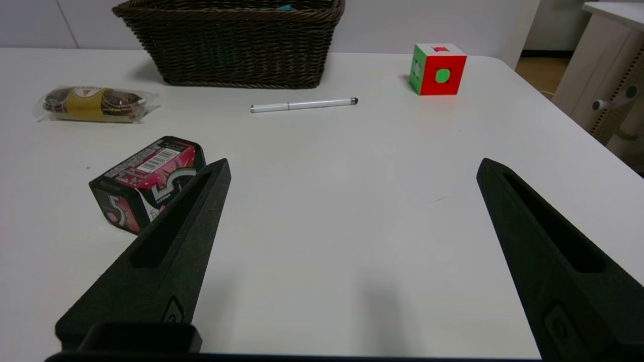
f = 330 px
Between the red-green cube at (437, 69) and the wrapped snack at (93, 103), the lens is nearest to the wrapped snack.
The white pen at (305, 104) lies at roughly 0.420 meters from the camera.
Along the optical axis, point (394, 111) is offset behind point (326, 315) by 0.222 meters.
The distance of the white pen at (305, 104) from the black gum box at (146, 181) is about 0.237 meters.
Point (408, 131) appears at a camera distance of 0.382 meters.
Relative to the camera, the black gum box at (146, 181) sits at a depth of 0.230 meters.
The distance between the lens and point (608, 280) is 0.074 meters.
The distance between the camera and point (289, 266) comes out to 0.230 meters.
